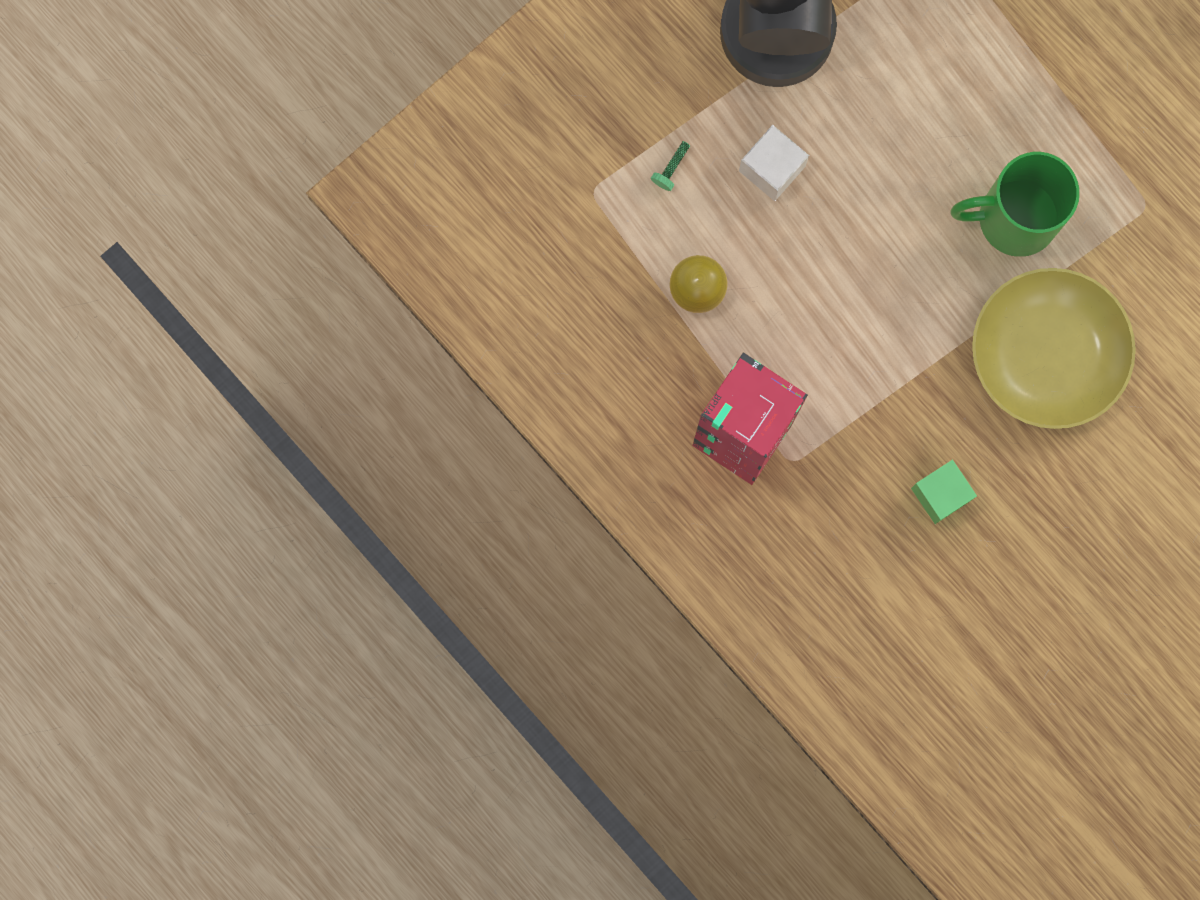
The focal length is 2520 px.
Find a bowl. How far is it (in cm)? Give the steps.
Pixel: (1053, 348)
Endpoints: (996, 290), (1110, 405)
Apparent size = sqrt((1110 - 996)**2 + (405 - 290)**2) = 162 px
Real size ~ 15.8 cm
Depth = focal length * real size / apparent size = 2520 * 15.8 / 162 = 245.8 cm
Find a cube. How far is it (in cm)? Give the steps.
Pixel: (773, 163)
Endpoints: (755, 184), (792, 141)
Apparent size = sqrt((792 - 755)**2 + (184 - 141)**2) = 57 px
Real size ~ 5.4 cm
Depth = focal length * real size / apparent size = 2520 * 5.4 / 57 = 238.7 cm
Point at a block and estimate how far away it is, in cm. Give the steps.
Pixel: (943, 491)
Endpoints: (922, 505), (964, 478)
Apparent size = sqrt((964 - 922)**2 + (505 - 478)**2) = 50 px
Real size ~ 4.8 cm
Depth = focal length * real size / apparent size = 2520 * 4.8 / 50 = 241.9 cm
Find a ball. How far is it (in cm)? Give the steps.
Pixel: (698, 284)
Endpoints: (678, 263), (718, 304)
Apparent size = sqrt((718 - 678)**2 + (304 - 263)**2) = 57 px
Real size ~ 5.5 cm
Depth = focal length * real size / apparent size = 2520 * 5.5 / 57 = 243.2 cm
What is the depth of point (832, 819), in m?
3.126
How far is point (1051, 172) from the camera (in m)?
2.441
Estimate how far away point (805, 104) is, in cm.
251.6
